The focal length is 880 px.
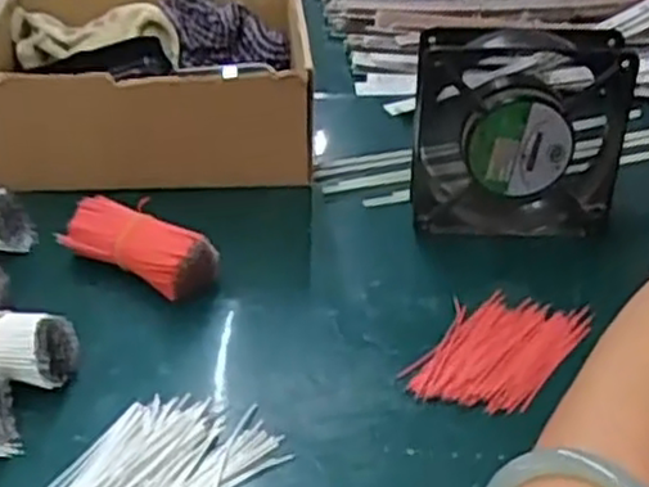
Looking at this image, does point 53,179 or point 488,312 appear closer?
point 488,312

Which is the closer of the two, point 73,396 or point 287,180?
point 73,396

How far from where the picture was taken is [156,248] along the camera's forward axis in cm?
46.8

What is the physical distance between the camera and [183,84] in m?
0.524

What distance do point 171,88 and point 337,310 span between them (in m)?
0.169

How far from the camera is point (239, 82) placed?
52.5 centimetres

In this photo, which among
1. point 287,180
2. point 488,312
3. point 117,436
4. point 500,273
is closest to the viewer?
point 117,436

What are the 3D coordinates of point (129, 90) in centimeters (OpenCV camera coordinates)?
(-11.4, -8.9, 52.5)

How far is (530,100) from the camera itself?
1.620 ft

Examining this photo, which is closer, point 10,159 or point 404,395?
point 404,395

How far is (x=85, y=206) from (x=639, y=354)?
0.308 metres

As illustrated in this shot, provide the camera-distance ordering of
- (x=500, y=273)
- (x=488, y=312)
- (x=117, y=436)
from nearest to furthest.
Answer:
(x=117, y=436)
(x=488, y=312)
(x=500, y=273)

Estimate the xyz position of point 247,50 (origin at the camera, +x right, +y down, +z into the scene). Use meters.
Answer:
(-0.054, -0.136, 0.631)

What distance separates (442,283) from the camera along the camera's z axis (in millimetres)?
497

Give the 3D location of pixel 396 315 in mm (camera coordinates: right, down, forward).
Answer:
(38, 38, 463)

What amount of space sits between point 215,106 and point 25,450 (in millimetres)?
239

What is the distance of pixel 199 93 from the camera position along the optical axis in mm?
527

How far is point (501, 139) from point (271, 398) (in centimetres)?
20.5

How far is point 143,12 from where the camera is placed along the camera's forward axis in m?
0.636

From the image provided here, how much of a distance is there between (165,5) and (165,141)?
134 millimetres

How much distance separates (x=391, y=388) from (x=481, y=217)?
15.9 centimetres

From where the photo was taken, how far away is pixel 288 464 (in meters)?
0.376

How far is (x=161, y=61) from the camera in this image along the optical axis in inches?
23.47
